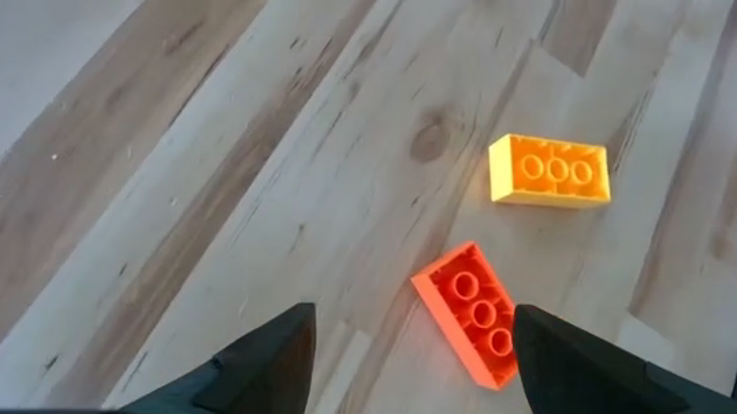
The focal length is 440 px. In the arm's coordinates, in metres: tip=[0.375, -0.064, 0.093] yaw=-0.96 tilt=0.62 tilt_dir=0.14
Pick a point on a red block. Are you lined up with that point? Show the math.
Red block: pixel (477, 313)
Where the gripper would land if lowered vertically: (334, 332)
Error right in the picture ≈ 0.068 m
Error up in the picture ≈ 0.010 m
Picture right, in the arm's axes = (cos(yaw), sin(yaw)) = (cos(-0.96), sin(-0.96)) = (0.574, -0.819)
Picture up, in the arm's axes = (-sin(yaw), cos(yaw)) = (0.819, 0.574)
Move = error right * picture right + error up * picture up = 0.068 * (0.574, -0.819) + 0.010 * (0.819, 0.574) = (0.047, -0.050) m
Target = tip + move = (0.375, -0.064) + (0.047, -0.050) = (0.422, -0.114) m
Length of the move = sqrt(0.047^2 + (-0.050)^2) = 0.069 m
Lined up (within 0.02 m)? 0.069 >= 0.02, so no
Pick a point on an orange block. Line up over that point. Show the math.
Orange block: pixel (550, 170)
Where the gripper would land if lowered vertically: (334, 332)
Error right in the picture ≈ 0.114 m
Error up in the picture ≈ 0.088 m
Picture right, in the arm's axes = (cos(yaw), sin(yaw)) = (cos(-0.96), sin(-0.96)) = (0.574, -0.819)
Picture up, in the arm's axes = (-sin(yaw), cos(yaw)) = (0.819, 0.574)
Move = error right * picture right + error up * picture up = 0.114 * (0.574, -0.819) + 0.088 * (0.819, 0.574) = (0.138, -0.043) m
Target = tip + move = (0.375, -0.064) + (0.138, -0.043) = (0.513, -0.107) m
Length of the move = sqrt(0.138^2 + (-0.043)^2) = 0.145 m
Already lined up (within 0.02 m)? 0.145 >= 0.02, so no
